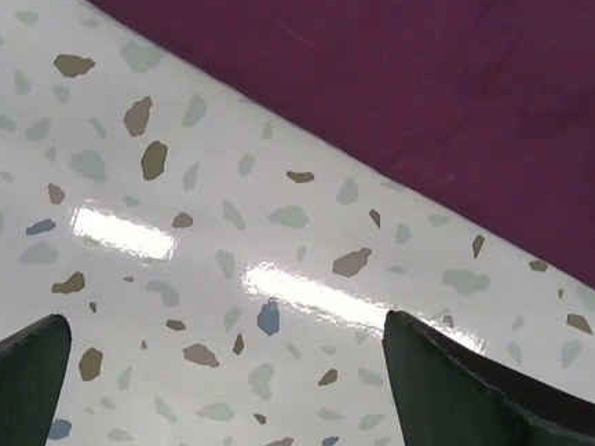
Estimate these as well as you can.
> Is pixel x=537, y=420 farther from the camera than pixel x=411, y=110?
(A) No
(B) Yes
A
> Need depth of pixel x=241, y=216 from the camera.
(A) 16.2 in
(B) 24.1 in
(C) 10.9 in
C
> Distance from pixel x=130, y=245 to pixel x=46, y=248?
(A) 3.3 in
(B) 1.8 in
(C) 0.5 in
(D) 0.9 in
B
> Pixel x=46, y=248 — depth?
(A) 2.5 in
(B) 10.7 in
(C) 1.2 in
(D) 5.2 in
B
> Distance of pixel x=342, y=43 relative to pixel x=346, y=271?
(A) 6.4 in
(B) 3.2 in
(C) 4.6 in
C
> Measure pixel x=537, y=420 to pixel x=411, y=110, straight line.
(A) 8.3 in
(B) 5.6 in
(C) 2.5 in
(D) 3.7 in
A
